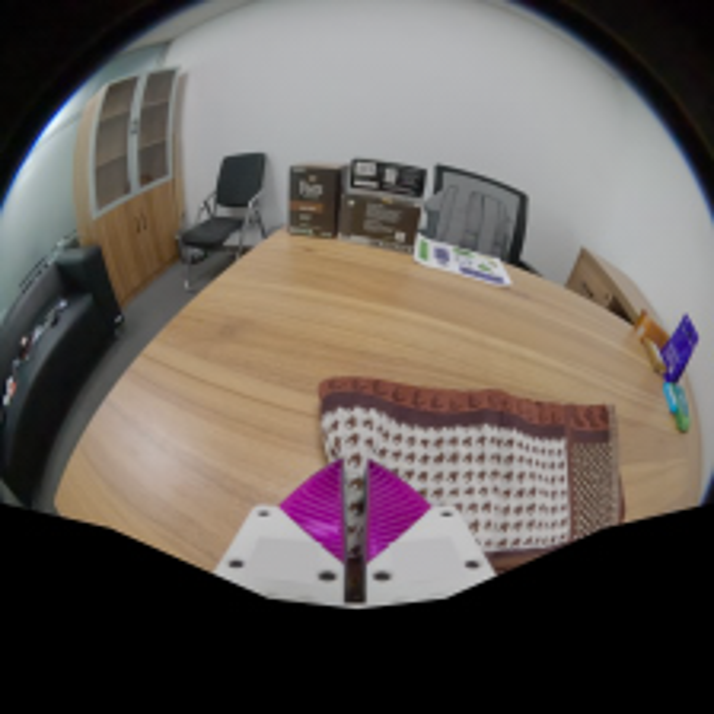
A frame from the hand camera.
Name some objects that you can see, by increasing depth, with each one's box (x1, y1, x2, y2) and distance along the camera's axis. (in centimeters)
brown patterned cloth: [319, 376, 625, 571], 19.0 cm
brown cardboard box: [290, 163, 347, 239], 43.6 cm
brown cardboard box: [341, 194, 421, 252], 45.8 cm
black chair: [424, 166, 539, 274], 82.7 cm
black chair: [182, 153, 265, 290], 142.1 cm

